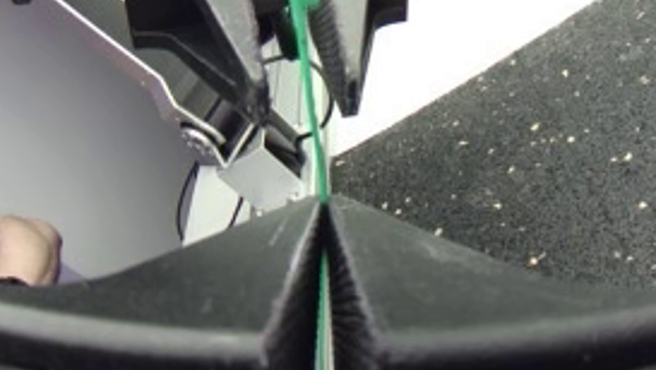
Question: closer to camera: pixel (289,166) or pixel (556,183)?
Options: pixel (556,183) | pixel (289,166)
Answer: pixel (556,183)

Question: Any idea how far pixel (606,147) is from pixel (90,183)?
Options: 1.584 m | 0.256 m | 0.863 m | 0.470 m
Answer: 1.584 m

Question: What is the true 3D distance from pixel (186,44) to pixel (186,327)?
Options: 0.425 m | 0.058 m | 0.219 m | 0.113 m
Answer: 0.113 m

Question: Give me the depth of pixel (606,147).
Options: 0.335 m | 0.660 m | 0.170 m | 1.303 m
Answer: 0.335 m

